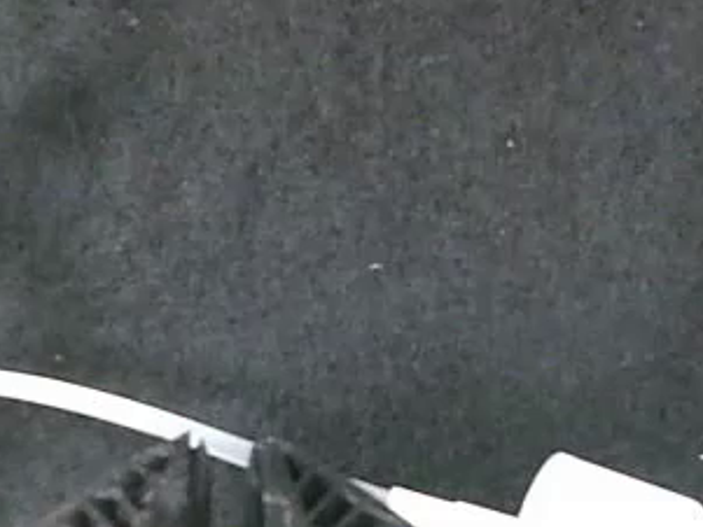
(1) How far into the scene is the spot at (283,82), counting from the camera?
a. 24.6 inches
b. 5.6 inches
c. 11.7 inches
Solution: b. 5.6 inches
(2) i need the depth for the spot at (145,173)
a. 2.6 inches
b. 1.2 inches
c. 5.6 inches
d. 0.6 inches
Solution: c. 5.6 inches
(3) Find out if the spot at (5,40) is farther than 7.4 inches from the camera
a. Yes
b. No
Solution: b. No
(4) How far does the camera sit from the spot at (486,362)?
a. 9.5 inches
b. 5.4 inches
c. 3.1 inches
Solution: b. 5.4 inches
